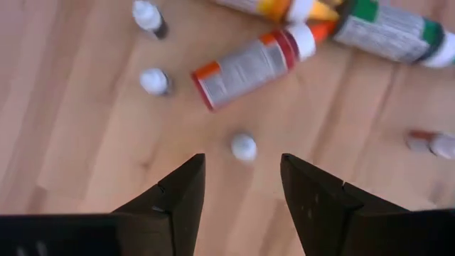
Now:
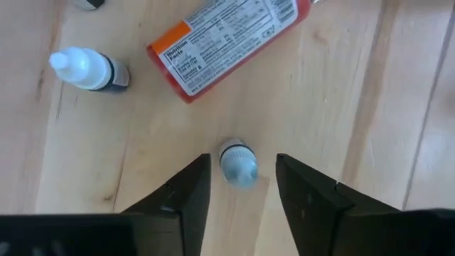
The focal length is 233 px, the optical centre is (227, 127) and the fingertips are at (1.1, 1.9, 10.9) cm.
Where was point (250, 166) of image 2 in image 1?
[252, 148]
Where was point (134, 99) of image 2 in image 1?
[174, 101]
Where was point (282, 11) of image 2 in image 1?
[277, 67]
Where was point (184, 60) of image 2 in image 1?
[213, 86]
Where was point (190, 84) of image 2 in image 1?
[214, 100]
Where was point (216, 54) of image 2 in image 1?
[234, 86]
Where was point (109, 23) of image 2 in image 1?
[166, 51]
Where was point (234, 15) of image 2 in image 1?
[247, 65]
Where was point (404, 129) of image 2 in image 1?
[352, 148]
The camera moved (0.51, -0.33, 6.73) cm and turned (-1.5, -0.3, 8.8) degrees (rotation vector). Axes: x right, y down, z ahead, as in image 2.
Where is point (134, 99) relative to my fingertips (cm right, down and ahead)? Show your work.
Same point in image 1: (174, 101)
Lens distortion: small
Corrected for the turn = (174, 101) rotated by (1.5, 0.3, -8.8) degrees = (171, 103)
Shift in x = 171 - 134 = 37 px
Pixels from centre = 171 - 227 = -56 px
Depth = (focal length * move right - pixels from centre * move ahead) / shift = (233 * 0.51 - (-56) * 6.73) / 37 = (118.83 - (-376.88)) / 37 = 495.71 / 37 = 13.4 cm
Right of the camera = (x - centre x) * depth / focal length = (134 - 227) * 13.4 / 233 = -5.3 cm
Down from the camera = (y - centre y) * depth / focal length = (99 - 127) * 13.4 / 233 = -1.6 cm
From the fingertips = (right, down, depth) - fingertips = (-5.3, -1.6, 13.4) - (1.1, 1.9, 10.9) = (-6.4, -3.5, 2.5) cm
Between the fingers? no
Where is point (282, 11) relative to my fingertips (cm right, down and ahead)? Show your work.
Same point in image 1: (277, 67)
Lens distortion: small
Corrected for the turn = (277, 67) rotated by (1.5, 0.3, -8.8) degrees = (268, 53)
Shift in y = 53 - 11 = 42 px
Pixels from centre = 53 - 127 = -74 px
Depth = (focal length * move down - pixels from centre * move ahead) / shift = (233 * (-0.33) - (-74) * 6.73) / 42 = (-76.89 - (-498.02)) / 42 = 421.13 / 42 = 10.0 cm
Right of the camera = (x - centre x) * depth / focal length = (282 - 227) * 10.0 / 233 = 2.4 cm
Down from the camera = (y - centre y) * depth / focal length = (11 - 127) * 10.0 / 233 = -5.0 cm
From the fingertips = (right, down, depth) - fingertips = (2.4, -5.0, 10.0) - (1.1, 1.9, 10.9) = (1.3, -6.9, -0.9) cm
Between the fingers? no
